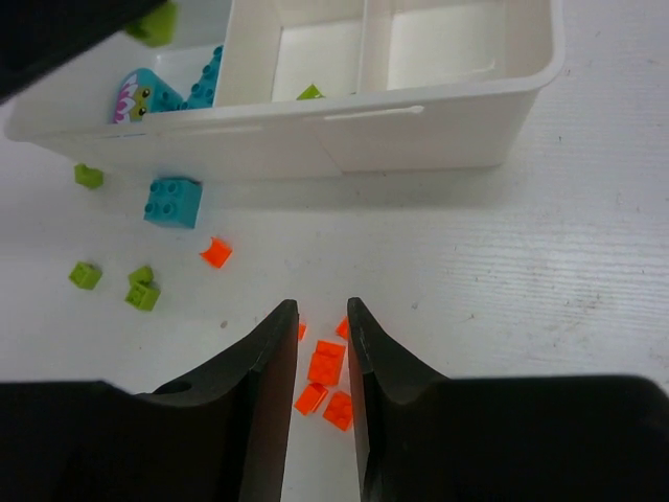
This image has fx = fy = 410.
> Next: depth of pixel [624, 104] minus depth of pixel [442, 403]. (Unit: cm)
Approx. 20.0 centimeters
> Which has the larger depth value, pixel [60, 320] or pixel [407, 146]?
Pixel [60, 320]
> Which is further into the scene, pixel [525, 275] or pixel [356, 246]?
Pixel [356, 246]
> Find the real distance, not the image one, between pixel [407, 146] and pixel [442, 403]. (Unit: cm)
Approx. 20.5 centimeters
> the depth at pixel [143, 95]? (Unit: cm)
Approx. 30.6 centimeters
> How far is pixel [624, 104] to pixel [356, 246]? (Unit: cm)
Approx. 17.5 centimeters
